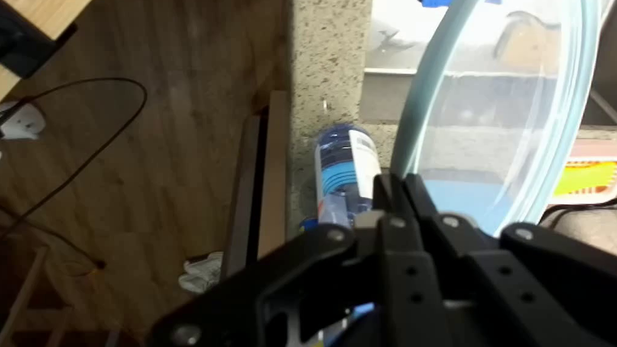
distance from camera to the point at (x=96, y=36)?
Roughly 139 cm from the viewpoint.

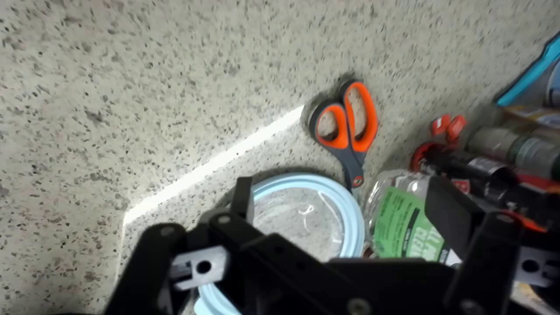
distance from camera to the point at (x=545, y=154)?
Roughly 33 cm from the viewpoint.

